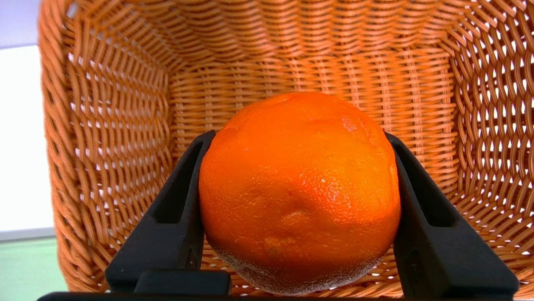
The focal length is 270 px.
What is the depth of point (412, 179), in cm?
9.6
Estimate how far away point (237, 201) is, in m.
0.080
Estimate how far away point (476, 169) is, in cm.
19.6
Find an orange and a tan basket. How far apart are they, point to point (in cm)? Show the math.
Orange: at (299, 183), depth ≈ 7.3 cm
Tan basket: at (158, 65), depth ≈ 20.9 cm
Difference across the image ≈ 12.1 cm
Depth difference = 20.9 - 7.3 = 13.6 cm
Total distance = sqrt(difference across the image^2 + depth difference^2) = sqrt(12.1^2 + 13.6^2) = 18.2 cm
